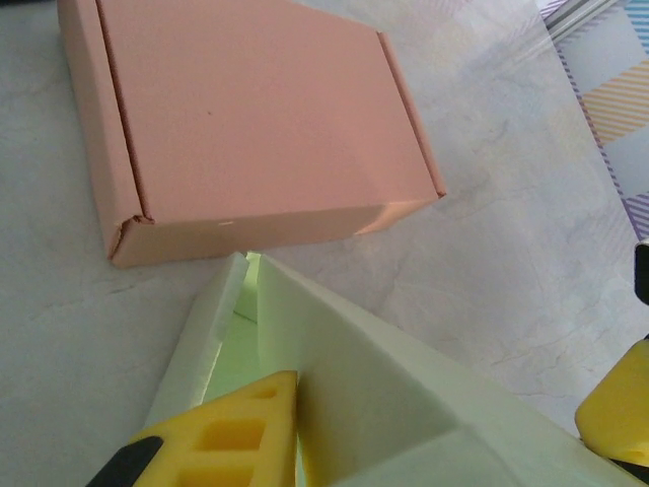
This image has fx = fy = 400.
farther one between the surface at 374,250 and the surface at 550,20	the surface at 550,20
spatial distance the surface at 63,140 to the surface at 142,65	4.6 centimeters
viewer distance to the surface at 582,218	41.3 centimeters
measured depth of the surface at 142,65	12.6 centimeters
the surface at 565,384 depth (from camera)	28.8 centimeters
